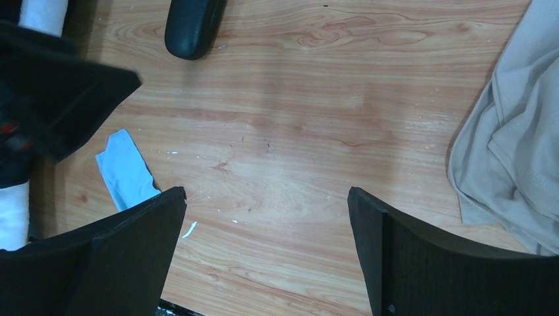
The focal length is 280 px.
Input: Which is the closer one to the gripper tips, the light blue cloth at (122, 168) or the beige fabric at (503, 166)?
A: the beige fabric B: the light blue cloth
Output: A
